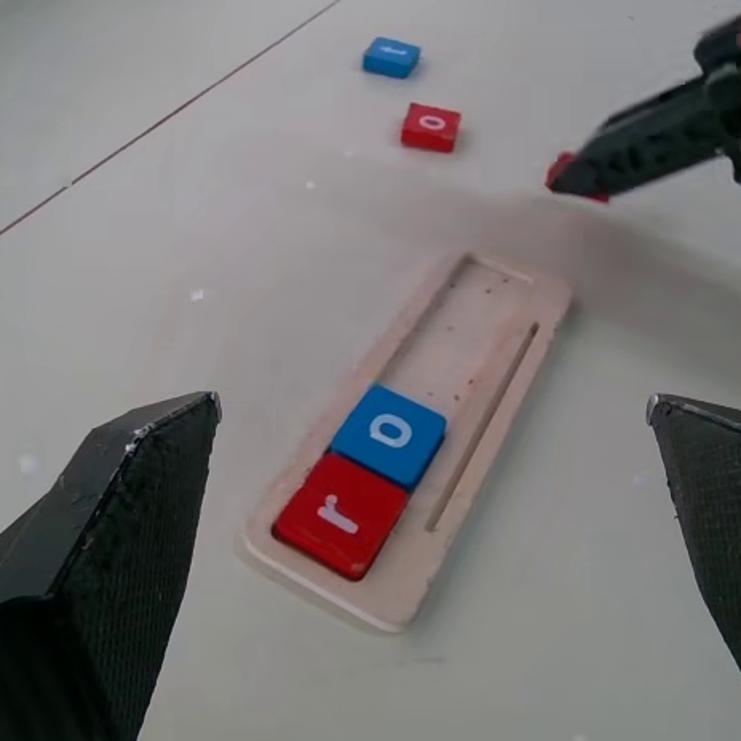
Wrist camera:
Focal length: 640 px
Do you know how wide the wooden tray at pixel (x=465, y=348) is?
~6.1 cm.
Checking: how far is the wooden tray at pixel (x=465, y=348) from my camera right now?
~25.0 cm.
